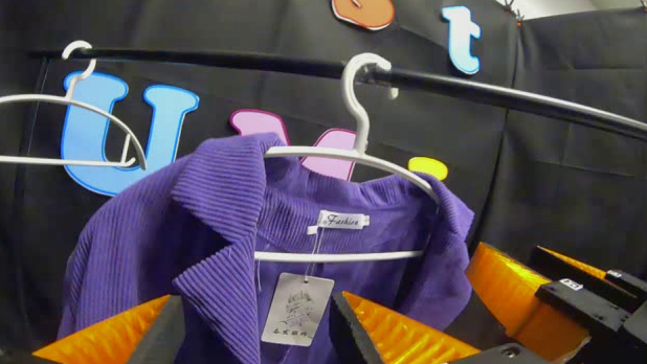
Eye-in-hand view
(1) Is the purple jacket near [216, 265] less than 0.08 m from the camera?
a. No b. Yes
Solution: a
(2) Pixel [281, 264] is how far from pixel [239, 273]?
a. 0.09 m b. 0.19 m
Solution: a
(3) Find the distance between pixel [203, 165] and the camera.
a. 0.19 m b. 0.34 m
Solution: a
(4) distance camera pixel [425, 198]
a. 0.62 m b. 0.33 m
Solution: b
